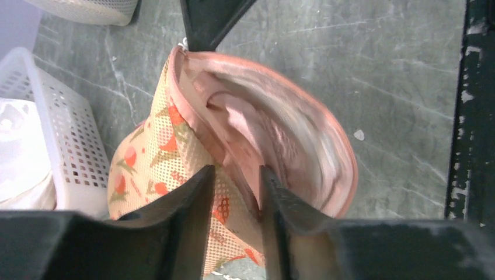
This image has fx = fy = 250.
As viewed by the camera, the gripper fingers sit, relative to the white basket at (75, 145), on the right.
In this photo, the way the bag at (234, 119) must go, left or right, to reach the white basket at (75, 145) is left.
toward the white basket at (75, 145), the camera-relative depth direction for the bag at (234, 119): farther
